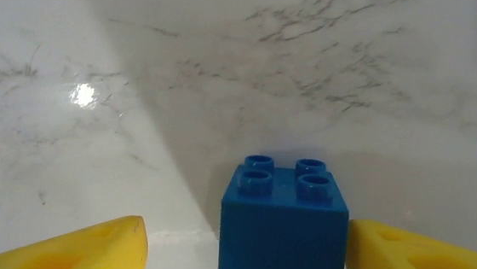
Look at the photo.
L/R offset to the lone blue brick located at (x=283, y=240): 0.9 centimeters right.
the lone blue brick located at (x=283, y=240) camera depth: 8.3 centimeters.
